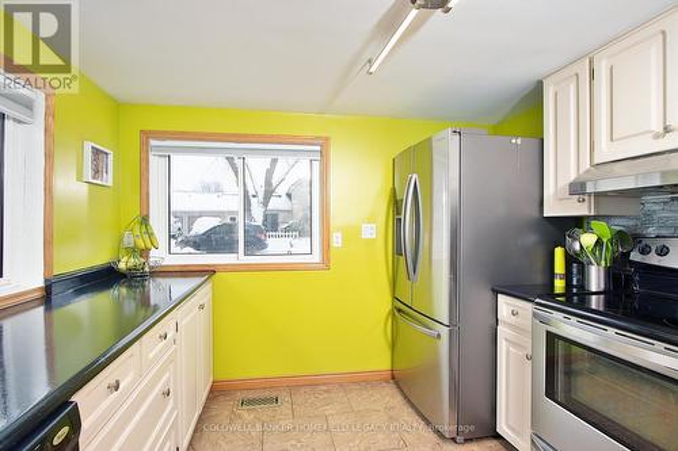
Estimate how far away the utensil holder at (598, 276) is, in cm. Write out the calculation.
Endpoints: (595, 264), (595, 292)
True span ≈ 15.3 cm
Span in pixels = 292 − 264 = 28 px
Focal length ≈ 360 px
Distance = focal length × true span / span in pixels = 360 × 15.3 / 28 = 196.7 cm
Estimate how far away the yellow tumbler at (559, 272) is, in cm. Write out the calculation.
Endpoints: (559, 246), (559, 293)
True span ≈ 27.4 cm
Span in pixels = 293 − 246 = 47 px
Distance = focal length × true span / span in pixels = 360 × 27.4 / 47 = 209.9 cm
